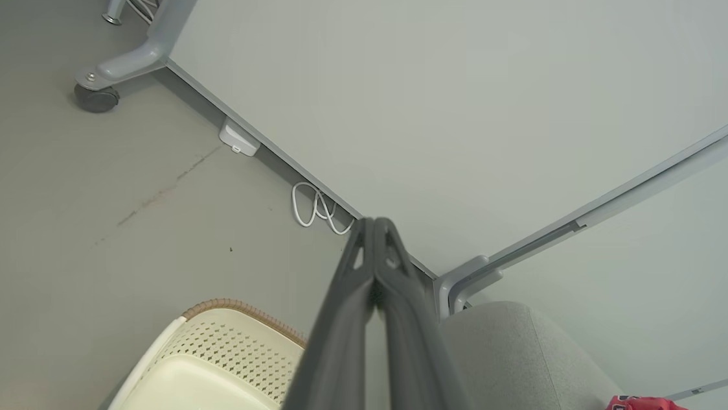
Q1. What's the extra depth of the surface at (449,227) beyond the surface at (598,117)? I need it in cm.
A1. Roughly 22.8 cm.

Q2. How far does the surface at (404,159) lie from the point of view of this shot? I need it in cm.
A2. Roughly 76.7 cm.

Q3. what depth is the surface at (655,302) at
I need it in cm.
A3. Roughly 91.5 cm.

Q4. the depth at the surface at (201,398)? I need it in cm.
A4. Roughly 45.2 cm.

